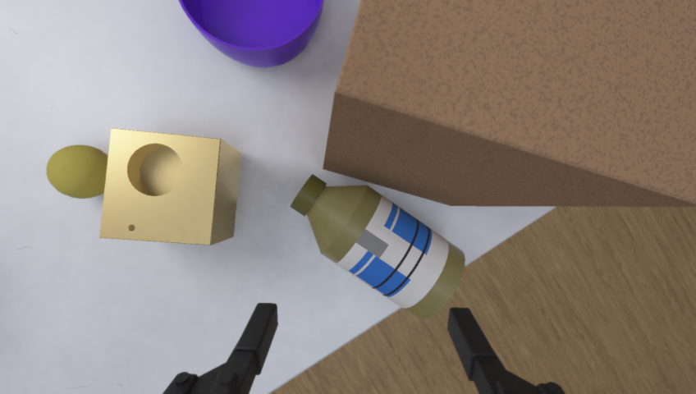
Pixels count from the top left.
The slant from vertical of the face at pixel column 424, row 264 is 81°.
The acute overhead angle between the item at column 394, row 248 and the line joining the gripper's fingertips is 33°.
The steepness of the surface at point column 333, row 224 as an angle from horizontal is 39°.
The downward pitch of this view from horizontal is 84°.
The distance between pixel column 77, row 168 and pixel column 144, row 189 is 5.1 cm.
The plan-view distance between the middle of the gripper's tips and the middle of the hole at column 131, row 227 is 14.6 cm.
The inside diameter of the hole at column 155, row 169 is 3.4 cm.
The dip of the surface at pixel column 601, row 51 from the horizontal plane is 0°.
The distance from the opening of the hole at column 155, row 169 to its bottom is 1.5 cm.
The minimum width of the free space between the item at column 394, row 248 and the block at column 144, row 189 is 4.7 cm.
